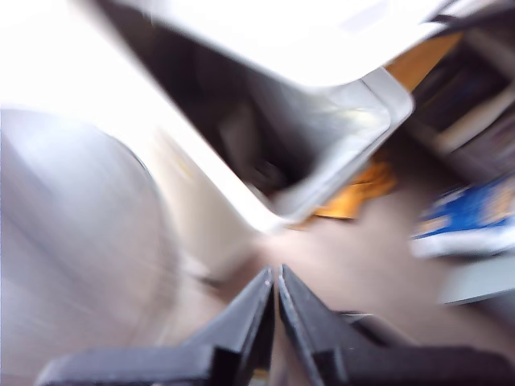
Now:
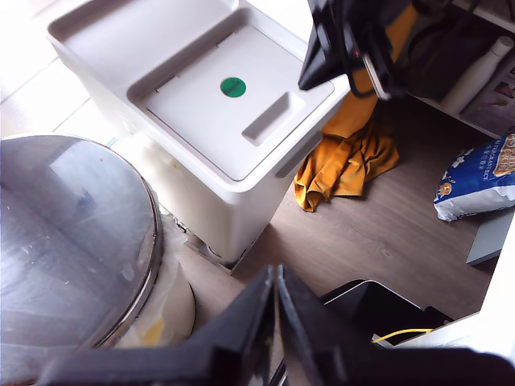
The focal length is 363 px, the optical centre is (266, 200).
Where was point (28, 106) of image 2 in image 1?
out of view
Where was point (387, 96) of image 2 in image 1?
moved
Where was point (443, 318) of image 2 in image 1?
hidden
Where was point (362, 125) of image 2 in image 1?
hidden
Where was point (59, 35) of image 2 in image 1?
out of view
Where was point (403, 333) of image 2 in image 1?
hidden
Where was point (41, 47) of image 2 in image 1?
out of view
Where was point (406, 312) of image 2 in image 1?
hidden
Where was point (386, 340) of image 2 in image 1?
hidden
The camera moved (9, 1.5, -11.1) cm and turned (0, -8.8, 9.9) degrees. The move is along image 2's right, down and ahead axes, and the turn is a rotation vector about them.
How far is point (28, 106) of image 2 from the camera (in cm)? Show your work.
Match in image 1: out of view, so can't triangulate
Depth ≈ 128.3 cm
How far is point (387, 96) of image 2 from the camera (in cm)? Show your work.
Match in image 1: it moved, so can't triangulate
Depth ≈ 26.4 cm
